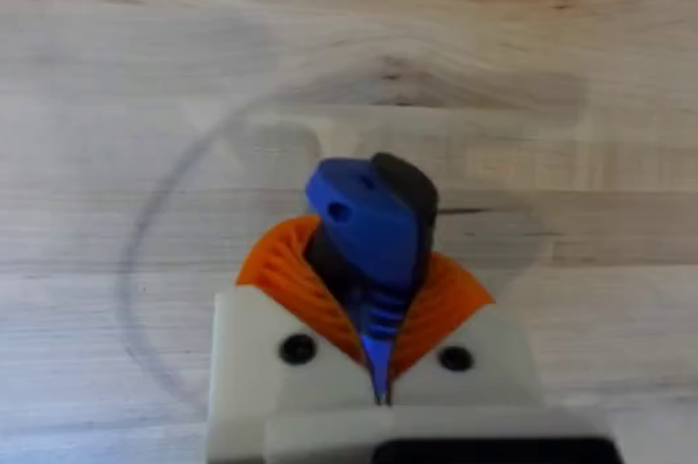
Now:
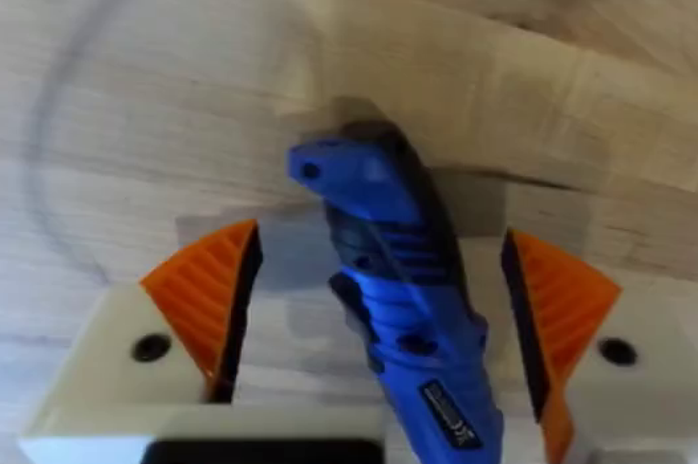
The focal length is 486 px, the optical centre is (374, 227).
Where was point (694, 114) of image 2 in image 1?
[557, 133]
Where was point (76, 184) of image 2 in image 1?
[109, 286]
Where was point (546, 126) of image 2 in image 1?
[444, 168]
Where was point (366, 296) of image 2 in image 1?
moved
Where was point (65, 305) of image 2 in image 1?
[110, 388]
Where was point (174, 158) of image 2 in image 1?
[176, 251]
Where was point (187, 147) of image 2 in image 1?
[184, 241]
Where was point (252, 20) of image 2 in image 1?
[214, 144]
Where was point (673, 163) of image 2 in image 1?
[557, 173]
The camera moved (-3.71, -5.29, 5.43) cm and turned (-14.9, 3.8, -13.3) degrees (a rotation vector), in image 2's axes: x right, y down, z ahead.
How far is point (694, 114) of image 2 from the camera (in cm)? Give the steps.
In image 1: (557, 133)
Lens distortion: small
Corrected for the turn = (557, 133) rotated by (14.9, -3.8, 13.3) degrees = (566, 42)
Shift in x = 566 - 694 = -128 px
Pixels from centre = 566 - 374 = 192 px
Depth = (focal length · move right - pixels from centre · move ahead) / shift = (486 · (-3.71) - 192 · 5.43) / (-128) = (-1803.06 - 1042.56) / (-128) = -2845.62 / (-128) = 22.2 cm
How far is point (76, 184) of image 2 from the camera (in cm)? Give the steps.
In image 1: (109, 286)
Lens distortion: small
Corrected for the turn = (109, 286) rotated by (14.9, -3.8, 13.3) degrees = (68, 89)
Shift in y = 89 - 184 = -95 px
Pixels from centre = 89 - 227 = -138 px
Depth = (focal length · move down - pixels from centre · move ahead) / shift = (486 · (-5.29) - (-138) · 5.43) / (-95) = (-2570.94 - (-749.34)) / (-95) = -1821.6 / (-95) = 19.2 cm
